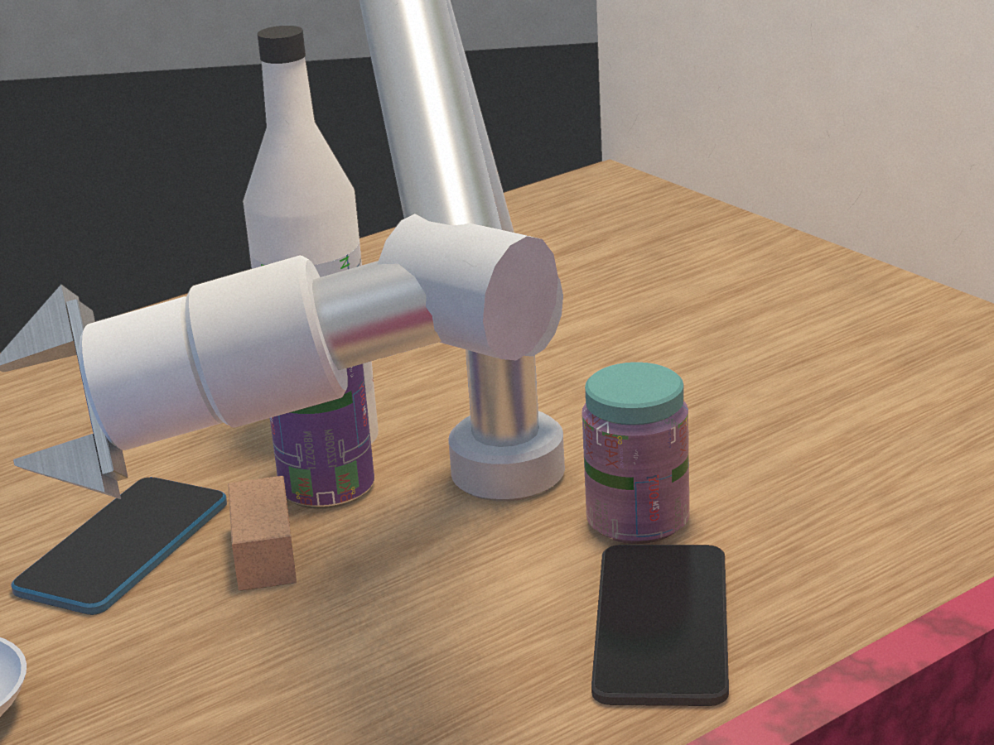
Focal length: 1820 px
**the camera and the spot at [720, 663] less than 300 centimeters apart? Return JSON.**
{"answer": true}

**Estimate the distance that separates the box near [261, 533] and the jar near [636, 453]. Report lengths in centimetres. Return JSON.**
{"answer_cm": 24.0}

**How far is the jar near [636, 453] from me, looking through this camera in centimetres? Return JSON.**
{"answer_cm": 113.2}

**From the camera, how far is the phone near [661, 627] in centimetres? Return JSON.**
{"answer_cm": 106.9}

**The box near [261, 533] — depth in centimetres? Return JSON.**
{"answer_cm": 113.8}

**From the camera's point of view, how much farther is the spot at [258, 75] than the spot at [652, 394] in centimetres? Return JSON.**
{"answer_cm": 319.7}

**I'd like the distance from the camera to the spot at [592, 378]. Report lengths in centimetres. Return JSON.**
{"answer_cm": 115.6}

